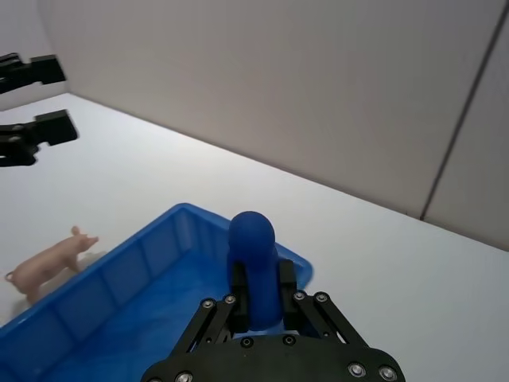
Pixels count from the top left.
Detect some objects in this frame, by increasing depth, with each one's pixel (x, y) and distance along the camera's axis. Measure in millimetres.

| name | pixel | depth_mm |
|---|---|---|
| pink toy pig | [31, 274] | 324 |
| blue plastic bin | [125, 313] | 330 |

